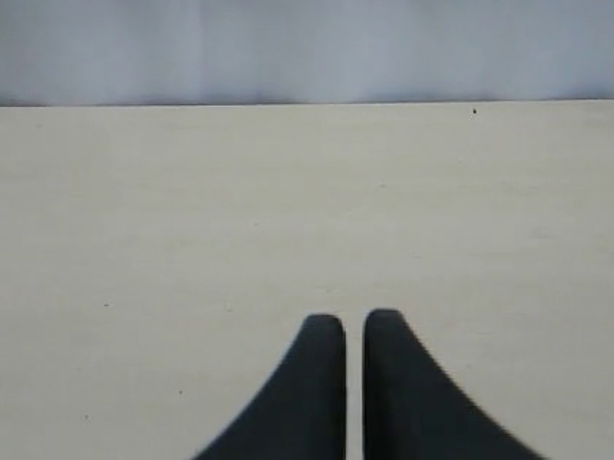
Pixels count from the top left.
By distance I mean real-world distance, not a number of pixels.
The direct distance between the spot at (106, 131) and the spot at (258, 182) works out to 18.1 centimeters.
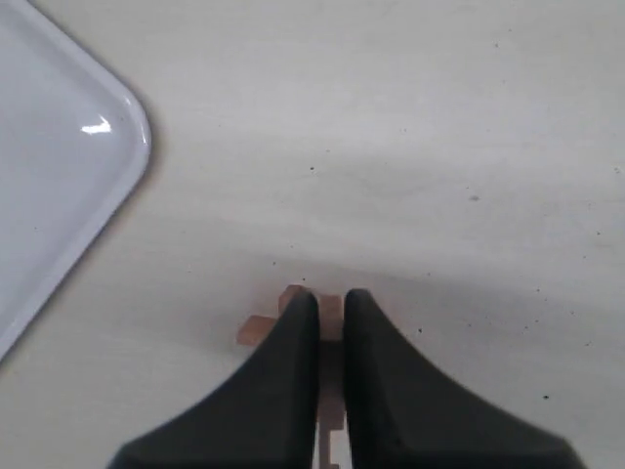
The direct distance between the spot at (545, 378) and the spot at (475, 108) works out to 13.1 centimeters.
